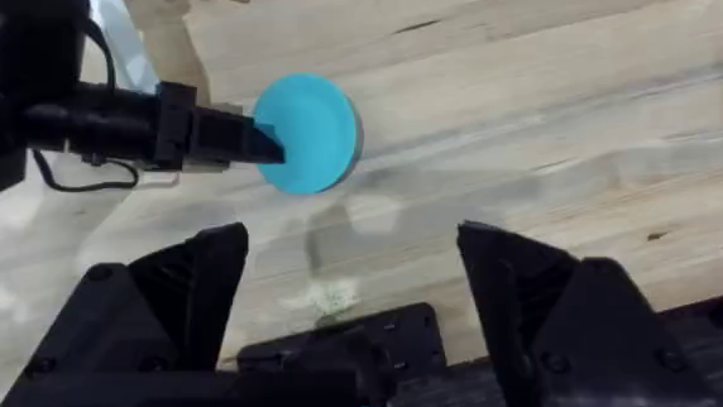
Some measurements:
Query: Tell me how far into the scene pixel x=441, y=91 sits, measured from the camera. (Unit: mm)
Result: 476 mm
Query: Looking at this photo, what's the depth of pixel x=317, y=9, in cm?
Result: 47.0 cm
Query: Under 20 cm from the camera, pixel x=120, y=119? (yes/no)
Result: no
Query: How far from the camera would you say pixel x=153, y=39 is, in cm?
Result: 45.9 cm
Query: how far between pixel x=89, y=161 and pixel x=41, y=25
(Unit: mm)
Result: 124 mm
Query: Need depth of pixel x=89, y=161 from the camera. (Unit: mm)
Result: 354 mm
